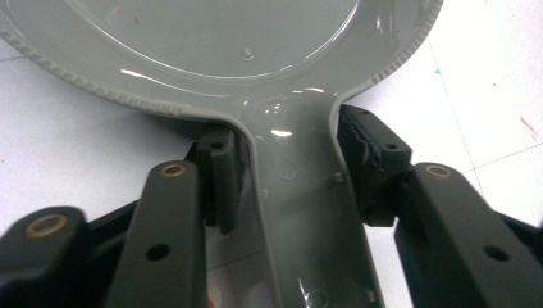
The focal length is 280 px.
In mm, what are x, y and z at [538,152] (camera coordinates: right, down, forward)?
(135, -1, 139)

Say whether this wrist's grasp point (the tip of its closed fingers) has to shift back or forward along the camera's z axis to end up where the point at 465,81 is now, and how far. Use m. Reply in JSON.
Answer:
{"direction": "forward", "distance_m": 0.029}

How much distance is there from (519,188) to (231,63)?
14.8cm

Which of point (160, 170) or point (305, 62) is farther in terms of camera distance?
point (305, 62)

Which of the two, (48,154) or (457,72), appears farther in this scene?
(457,72)

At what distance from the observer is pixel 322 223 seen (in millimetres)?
86

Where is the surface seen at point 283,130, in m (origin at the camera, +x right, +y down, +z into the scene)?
(0.004, -0.008, 0.099)

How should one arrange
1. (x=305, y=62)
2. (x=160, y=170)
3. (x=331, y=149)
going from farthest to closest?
(x=305, y=62), (x=331, y=149), (x=160, y=170)

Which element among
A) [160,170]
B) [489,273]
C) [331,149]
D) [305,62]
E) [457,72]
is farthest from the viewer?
[457,72]

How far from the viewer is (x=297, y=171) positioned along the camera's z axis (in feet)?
0.304

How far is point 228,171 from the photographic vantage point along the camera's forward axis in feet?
0.256

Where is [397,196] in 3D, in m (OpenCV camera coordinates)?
(0.036, 0.012, 0.079)

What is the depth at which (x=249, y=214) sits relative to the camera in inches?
3.97

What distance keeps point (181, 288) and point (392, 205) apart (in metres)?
0.063

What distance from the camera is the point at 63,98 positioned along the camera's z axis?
0.326 feet

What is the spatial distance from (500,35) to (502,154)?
2.48 inches

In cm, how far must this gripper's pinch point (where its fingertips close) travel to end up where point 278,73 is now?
2.8

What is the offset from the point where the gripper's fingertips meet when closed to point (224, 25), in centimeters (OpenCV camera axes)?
(-2.3, -4.6, 0.1)

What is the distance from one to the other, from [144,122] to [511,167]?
0.170 metres

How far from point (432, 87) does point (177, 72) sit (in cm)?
11.6

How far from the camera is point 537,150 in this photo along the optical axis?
139 millimetres

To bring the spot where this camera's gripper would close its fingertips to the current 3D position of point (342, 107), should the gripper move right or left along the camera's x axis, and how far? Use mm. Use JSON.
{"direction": "right", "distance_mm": 22}

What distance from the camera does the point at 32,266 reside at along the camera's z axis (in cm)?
4.8

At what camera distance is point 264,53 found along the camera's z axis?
0.369ft

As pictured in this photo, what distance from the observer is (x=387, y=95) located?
4.97 inches

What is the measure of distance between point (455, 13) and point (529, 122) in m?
0.067

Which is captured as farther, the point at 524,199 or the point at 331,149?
the point at 524,199
